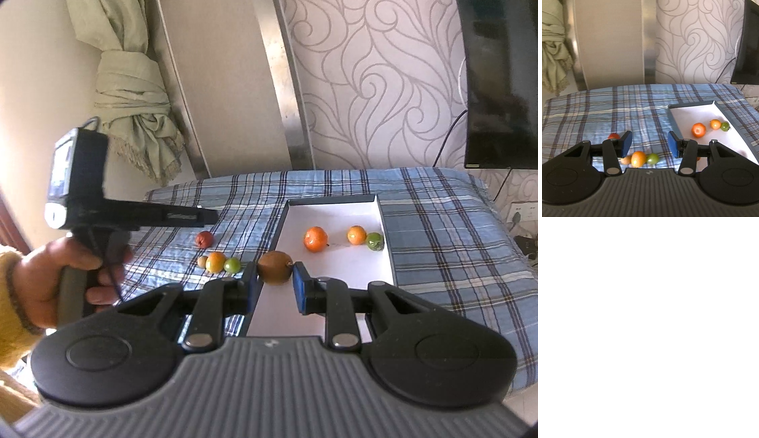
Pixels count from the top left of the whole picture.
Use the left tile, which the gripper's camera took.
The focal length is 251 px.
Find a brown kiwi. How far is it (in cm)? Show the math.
Pixel: (275, 267)
Opposite edges: (272, 284), (277, 250)
Span in the image = √((277 - 272)² + (284 - 250)²) = 34 px
Physical span ≈ 1.9 cm
Distance from the camera = focal length · physical span / span in the image = 251 · 1.9 / 34 = 14.0 cm
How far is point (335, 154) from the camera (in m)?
0.71
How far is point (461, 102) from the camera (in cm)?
50.4
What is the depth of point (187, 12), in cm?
51.9
